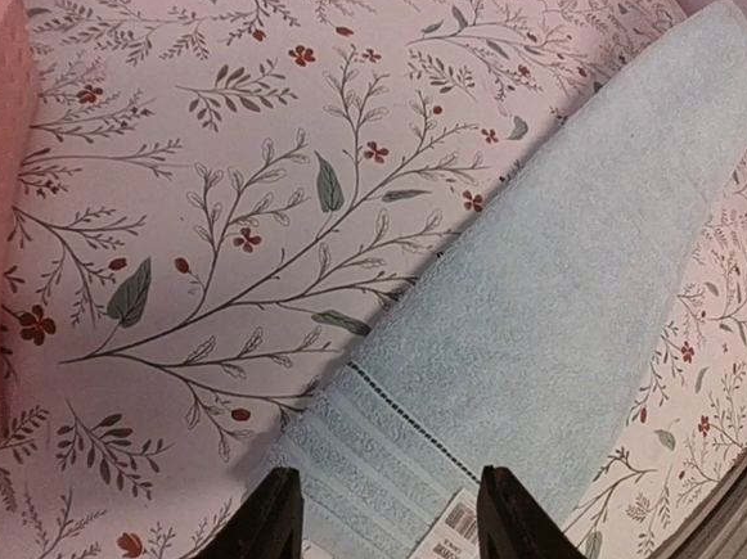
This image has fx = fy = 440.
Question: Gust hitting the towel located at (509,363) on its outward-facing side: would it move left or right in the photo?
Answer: Left.

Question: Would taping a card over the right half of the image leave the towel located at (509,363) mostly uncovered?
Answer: No.

